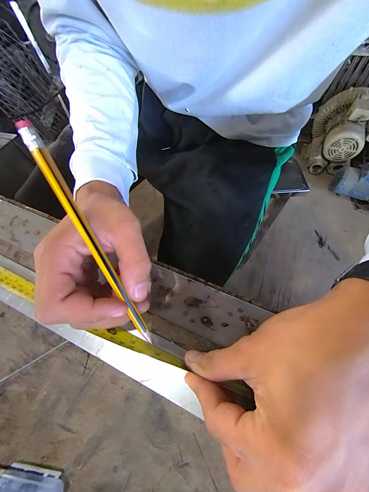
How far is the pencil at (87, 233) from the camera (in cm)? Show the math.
Edges: (21, 120), (151, 340)
Physical size parallel to the image plane ≈ 18.8 cm
Size in pixels = √((151 - 21)² + (340 - 120)²) = 256 px
Focal length ≈ 190 px
Depth = focal length · physical size / size in pixels = 190 · 18.8 / 256 = 14.0 cm
